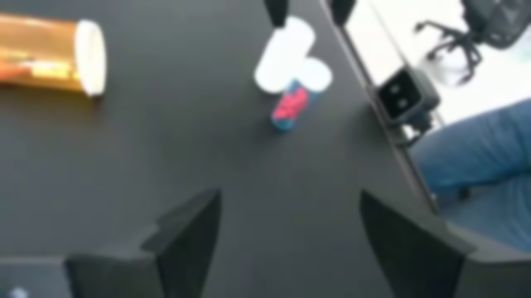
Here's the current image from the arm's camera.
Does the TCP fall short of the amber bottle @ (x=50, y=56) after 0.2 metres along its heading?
no

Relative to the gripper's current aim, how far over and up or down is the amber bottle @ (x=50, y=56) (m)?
left 0.149 metres, up 0.054 metres

